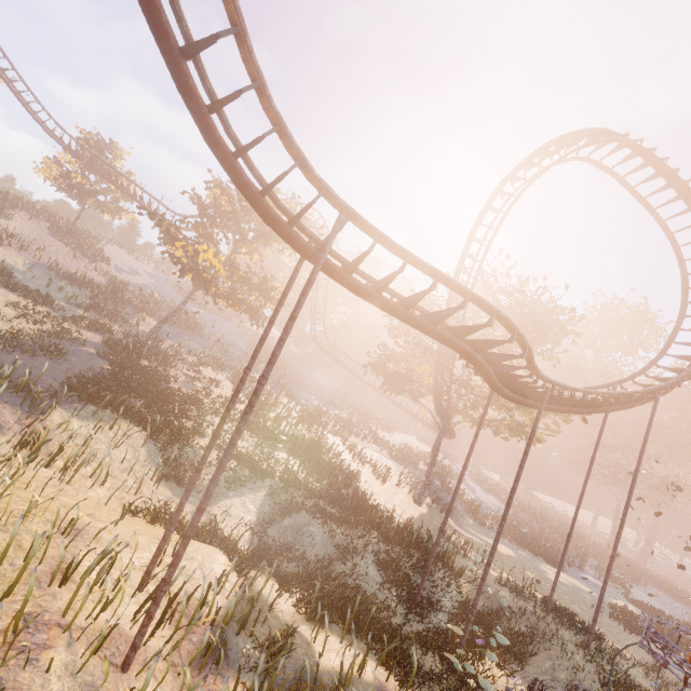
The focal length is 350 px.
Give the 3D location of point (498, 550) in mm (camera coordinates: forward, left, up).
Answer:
(25344, -11207, -15008)

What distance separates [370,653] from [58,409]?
13.7 meters

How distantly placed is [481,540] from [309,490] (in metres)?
17.2

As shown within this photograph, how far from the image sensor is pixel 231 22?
5.73 meters

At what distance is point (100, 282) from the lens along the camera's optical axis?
31969mm

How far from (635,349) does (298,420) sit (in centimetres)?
6154

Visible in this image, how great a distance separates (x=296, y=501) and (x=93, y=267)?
119 feet

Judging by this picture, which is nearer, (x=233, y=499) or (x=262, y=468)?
(x=233, y=499)

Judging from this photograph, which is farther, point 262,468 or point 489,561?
point 262,468

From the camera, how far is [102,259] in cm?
4091

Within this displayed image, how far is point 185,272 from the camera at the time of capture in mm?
23969

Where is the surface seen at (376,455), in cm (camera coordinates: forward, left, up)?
(3331, -297, -1057)

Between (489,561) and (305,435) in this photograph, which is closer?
(489,561)

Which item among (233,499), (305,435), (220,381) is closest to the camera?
(233,499)

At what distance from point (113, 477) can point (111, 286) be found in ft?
87.2

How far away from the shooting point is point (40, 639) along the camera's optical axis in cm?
559

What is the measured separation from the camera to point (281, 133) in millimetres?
6680

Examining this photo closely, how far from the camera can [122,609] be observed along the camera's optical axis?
7148 mm

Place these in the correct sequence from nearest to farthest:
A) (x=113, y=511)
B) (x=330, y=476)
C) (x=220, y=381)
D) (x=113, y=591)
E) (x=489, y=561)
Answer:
(x=113, y=591)
(x=113, y=511)
(x=489, y=561)
(x=330, y=476)
(x=220, y=381)

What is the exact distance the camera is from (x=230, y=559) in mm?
10281

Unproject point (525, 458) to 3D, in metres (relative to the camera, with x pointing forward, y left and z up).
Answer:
(12.48, -6.50, -4.08)

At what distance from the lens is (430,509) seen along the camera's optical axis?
89.0 feet

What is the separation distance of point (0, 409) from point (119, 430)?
386 centimetres
